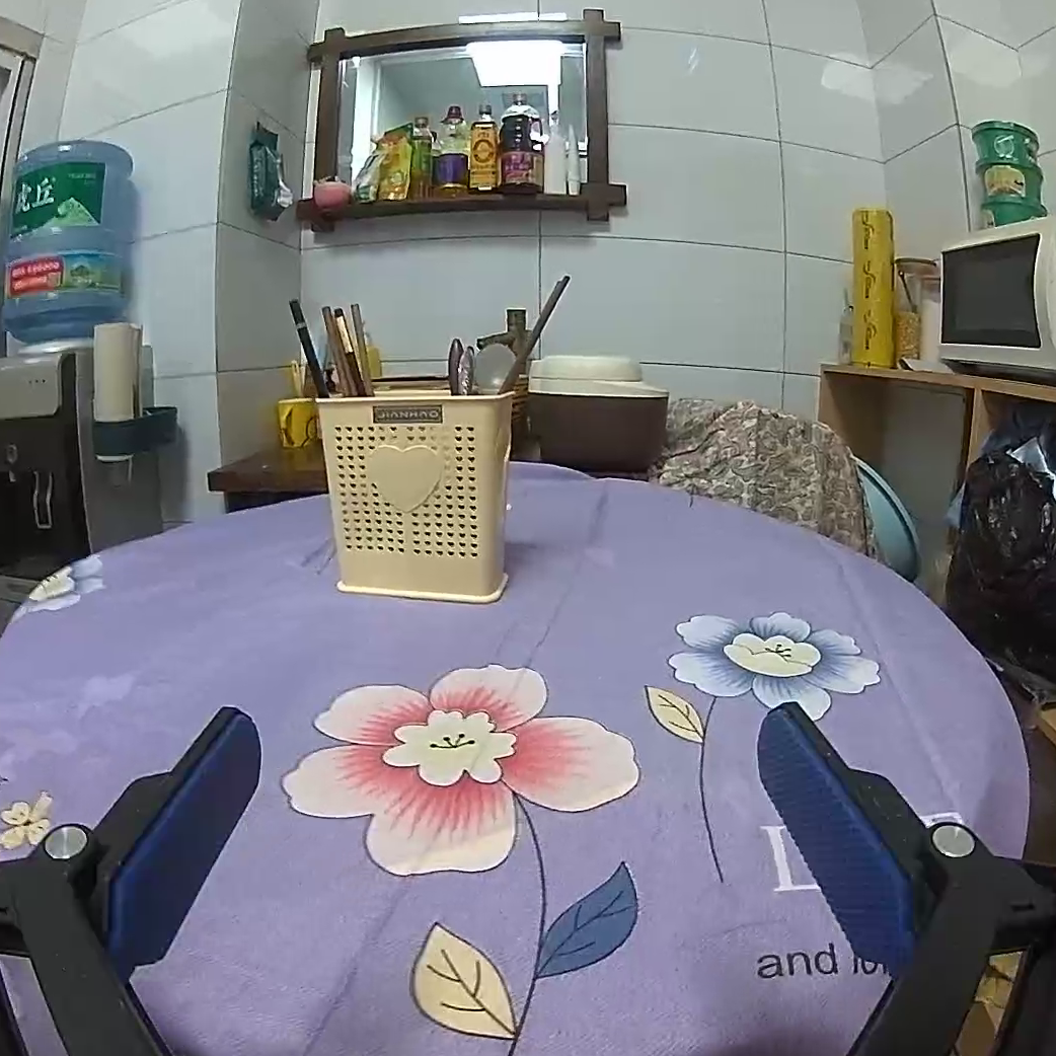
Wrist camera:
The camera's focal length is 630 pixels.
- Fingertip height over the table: 114mm
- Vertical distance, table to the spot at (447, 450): 114mm
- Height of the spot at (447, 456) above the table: 110mm
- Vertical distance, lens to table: 186mm
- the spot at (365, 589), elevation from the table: 0mm
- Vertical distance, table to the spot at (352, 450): 114mm
